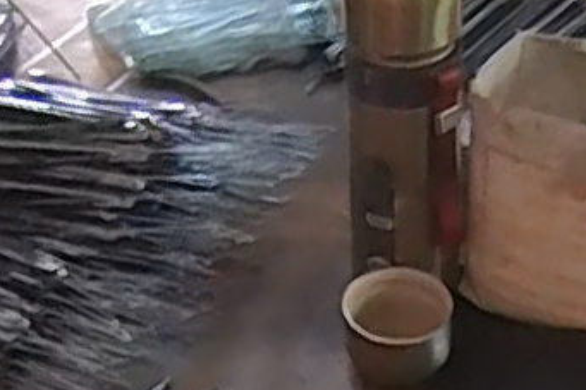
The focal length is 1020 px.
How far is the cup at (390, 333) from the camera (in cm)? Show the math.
Edges: (397, 266), (397, 386)
Real span ~ 7.2 cm
Span in the image = 386 - 266 = 120 px
Distance = focal length * real span / span in the image = 1020 * 7.2 / 120 = 61.2 cm
